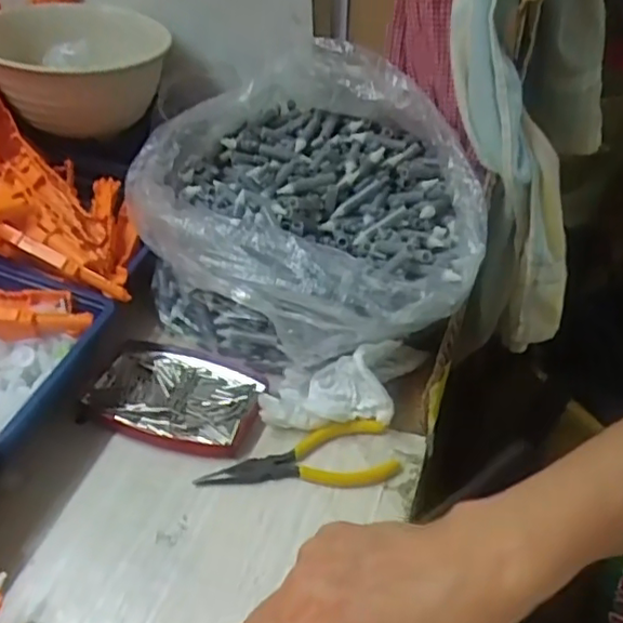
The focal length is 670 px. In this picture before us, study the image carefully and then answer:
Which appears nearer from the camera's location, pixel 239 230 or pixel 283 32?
pixel 239 230

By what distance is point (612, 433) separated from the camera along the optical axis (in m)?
0.329

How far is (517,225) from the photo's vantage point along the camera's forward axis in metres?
0.505

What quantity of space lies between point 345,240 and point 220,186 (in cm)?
12.1

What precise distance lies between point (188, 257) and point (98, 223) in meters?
0.108

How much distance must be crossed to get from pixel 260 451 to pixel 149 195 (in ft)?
0.712

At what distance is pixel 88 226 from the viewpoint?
539mm

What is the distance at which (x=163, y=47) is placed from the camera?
0.613 metres

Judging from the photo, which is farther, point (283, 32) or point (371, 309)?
point (283, 32)

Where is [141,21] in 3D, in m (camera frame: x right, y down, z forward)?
(-0.158, -0.270, 0.618)

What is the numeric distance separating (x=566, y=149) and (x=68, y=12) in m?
0.472

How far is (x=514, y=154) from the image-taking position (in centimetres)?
47.1

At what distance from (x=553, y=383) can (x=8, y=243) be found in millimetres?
465

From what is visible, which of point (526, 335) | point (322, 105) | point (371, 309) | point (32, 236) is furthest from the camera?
point (322, 105)

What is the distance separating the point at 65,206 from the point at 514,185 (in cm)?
34.9

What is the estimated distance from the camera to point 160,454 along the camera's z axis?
44.1cm

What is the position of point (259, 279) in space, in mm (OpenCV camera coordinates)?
(-36, -22, 457)

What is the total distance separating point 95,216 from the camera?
1.787 feet

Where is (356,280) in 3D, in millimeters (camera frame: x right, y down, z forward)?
(31, -21, 457)

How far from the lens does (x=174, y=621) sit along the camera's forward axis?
0.355 m

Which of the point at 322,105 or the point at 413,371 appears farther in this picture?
the point at 322,105

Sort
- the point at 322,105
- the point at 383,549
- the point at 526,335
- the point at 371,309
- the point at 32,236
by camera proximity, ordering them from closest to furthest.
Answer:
the point at 383,549, the point at 371,309, the point at 32,236, the point at 526,335, the point at 322,105

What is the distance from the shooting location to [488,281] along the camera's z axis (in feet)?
1.805
